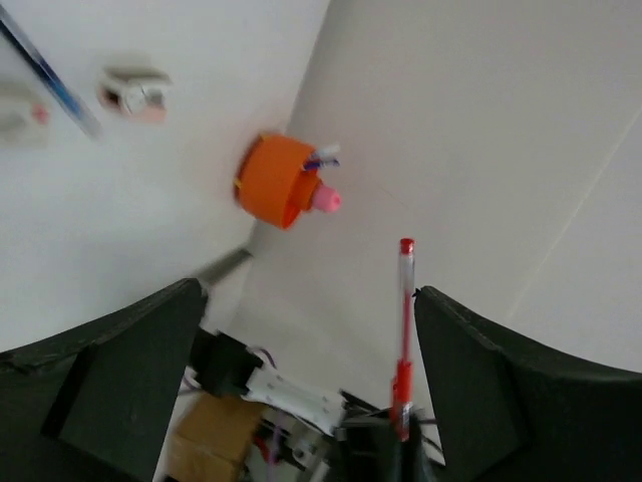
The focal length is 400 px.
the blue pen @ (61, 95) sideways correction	7.0 in left.
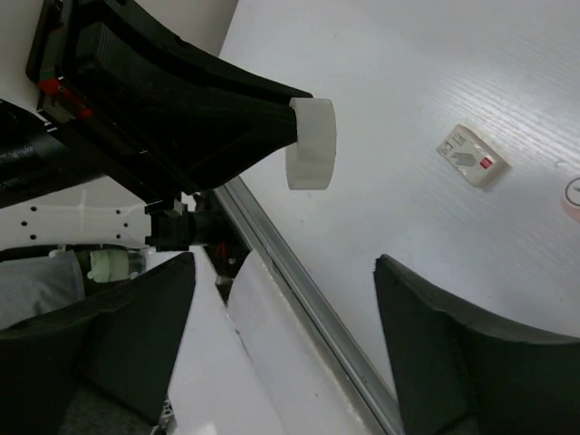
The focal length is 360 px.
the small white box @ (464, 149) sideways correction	6.1 in right.
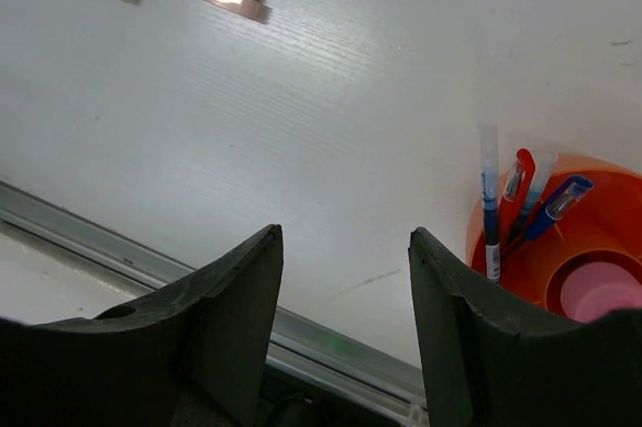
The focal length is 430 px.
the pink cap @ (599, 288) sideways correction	5.1 in right.
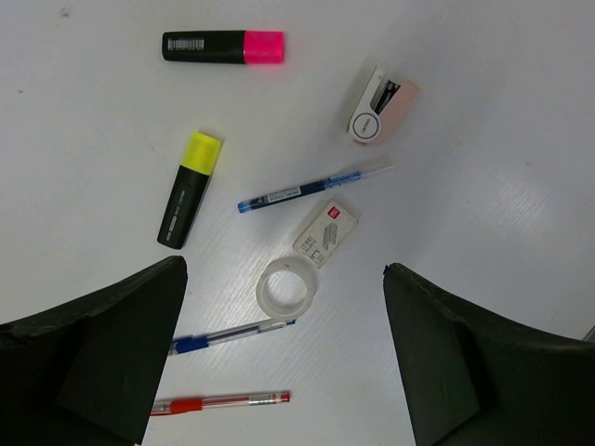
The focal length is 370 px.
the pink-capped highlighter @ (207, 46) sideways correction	2.8 in left.
